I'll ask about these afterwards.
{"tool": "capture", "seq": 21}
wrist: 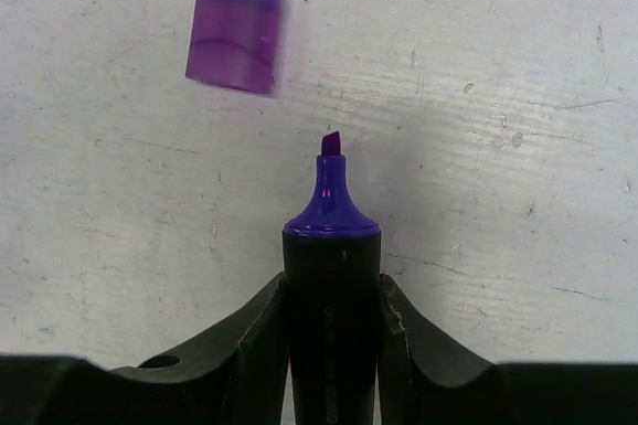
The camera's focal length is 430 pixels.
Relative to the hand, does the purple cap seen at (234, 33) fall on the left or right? Left.
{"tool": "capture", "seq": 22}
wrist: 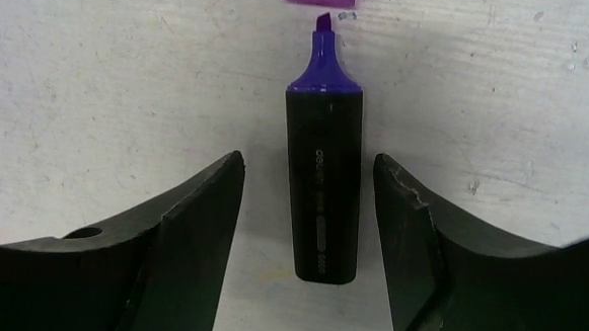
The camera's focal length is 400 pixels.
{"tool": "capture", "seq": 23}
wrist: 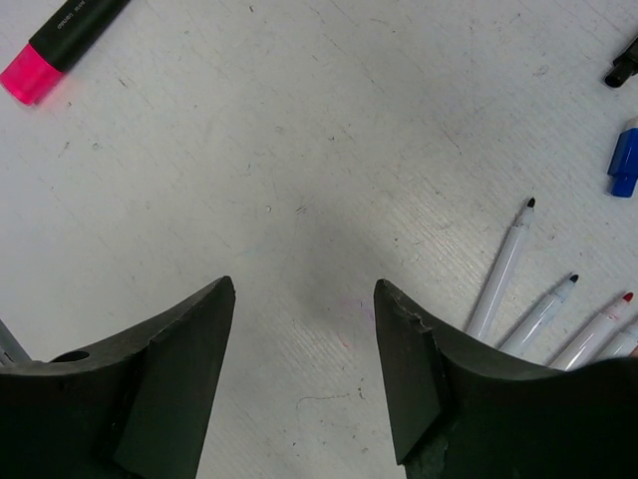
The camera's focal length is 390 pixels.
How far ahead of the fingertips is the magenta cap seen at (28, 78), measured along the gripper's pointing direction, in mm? 153 millimetres.
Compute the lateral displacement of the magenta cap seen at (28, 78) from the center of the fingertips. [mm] Left 179 millimetres.
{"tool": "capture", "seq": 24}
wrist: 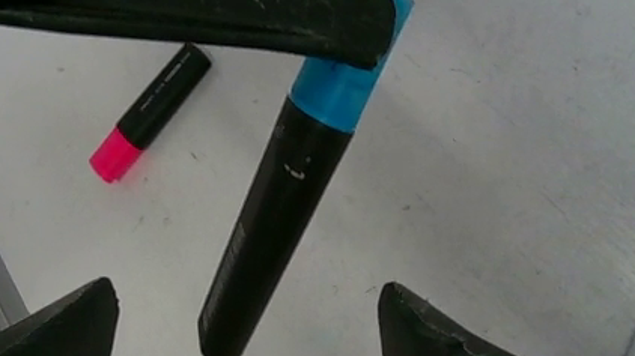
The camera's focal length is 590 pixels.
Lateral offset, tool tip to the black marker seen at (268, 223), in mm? Right 6 millimetres.
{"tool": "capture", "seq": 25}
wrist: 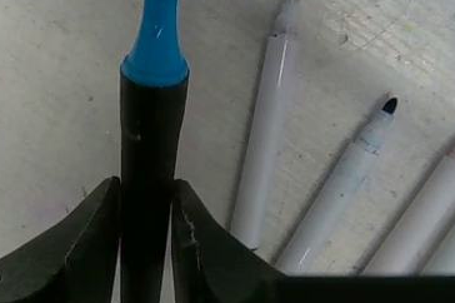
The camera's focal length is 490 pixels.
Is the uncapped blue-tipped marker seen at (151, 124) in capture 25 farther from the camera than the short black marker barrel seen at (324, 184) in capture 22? No.
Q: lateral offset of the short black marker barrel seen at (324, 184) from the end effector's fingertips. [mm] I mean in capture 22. Right 6 millimetres.
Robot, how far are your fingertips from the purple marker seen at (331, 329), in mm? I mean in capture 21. 29 millimetres.
